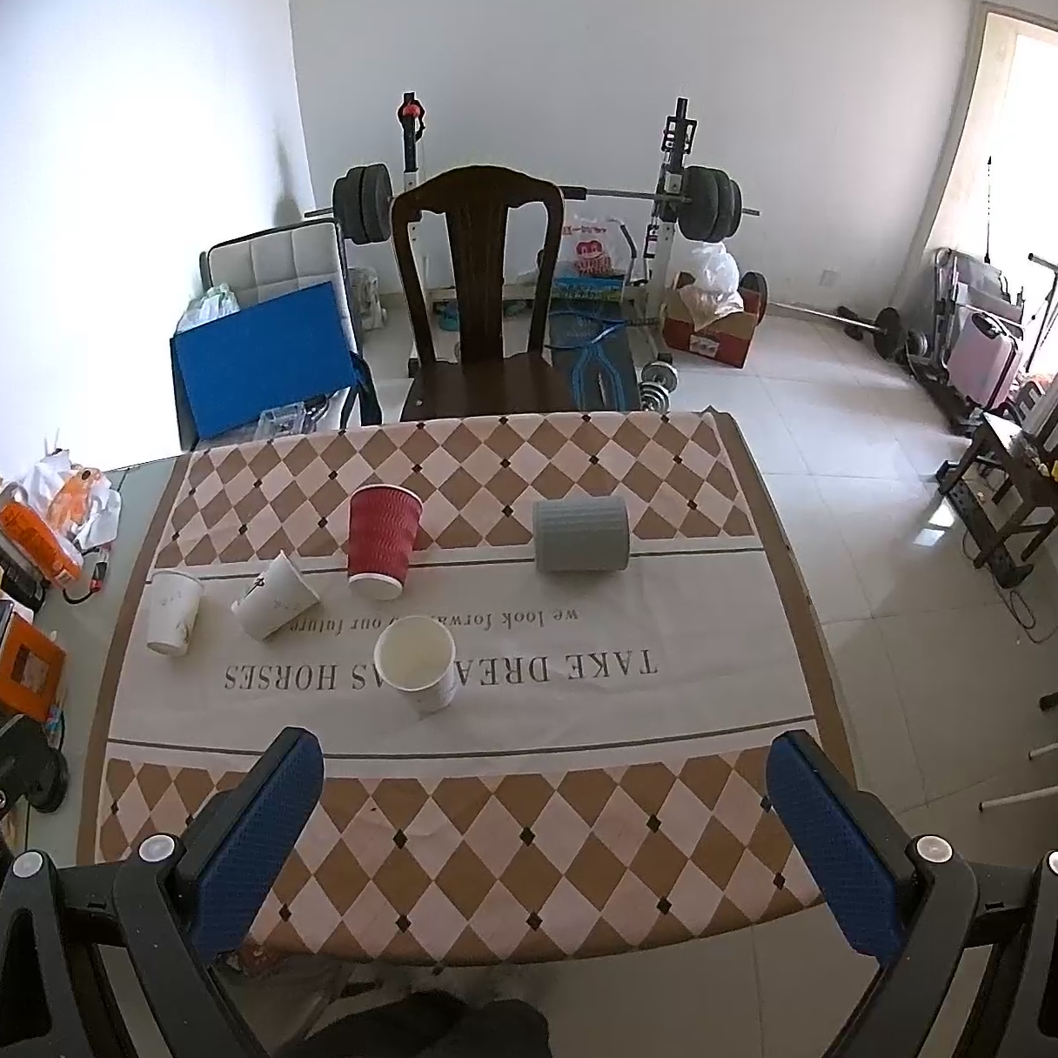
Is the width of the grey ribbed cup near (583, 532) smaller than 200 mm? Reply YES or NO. YES
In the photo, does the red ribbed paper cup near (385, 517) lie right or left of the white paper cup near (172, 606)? Right
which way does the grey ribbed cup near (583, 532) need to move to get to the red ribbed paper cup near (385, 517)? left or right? Left
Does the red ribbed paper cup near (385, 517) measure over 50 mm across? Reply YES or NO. YES
